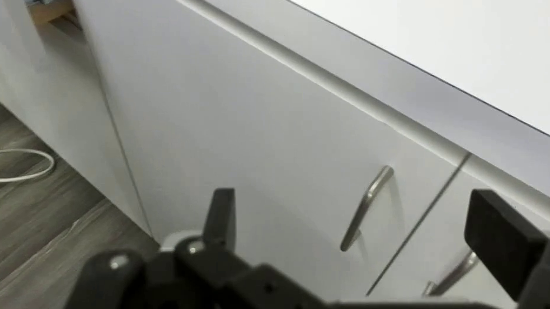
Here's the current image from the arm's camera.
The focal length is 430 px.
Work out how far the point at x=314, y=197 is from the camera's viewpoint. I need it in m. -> 0.447 m
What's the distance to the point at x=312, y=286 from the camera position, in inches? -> 23.4 in
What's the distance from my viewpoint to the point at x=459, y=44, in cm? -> 27.9 cm
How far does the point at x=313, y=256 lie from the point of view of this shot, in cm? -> 53.4 cm
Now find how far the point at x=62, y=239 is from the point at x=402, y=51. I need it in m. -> 1.202 m
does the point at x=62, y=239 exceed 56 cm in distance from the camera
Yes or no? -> Yes
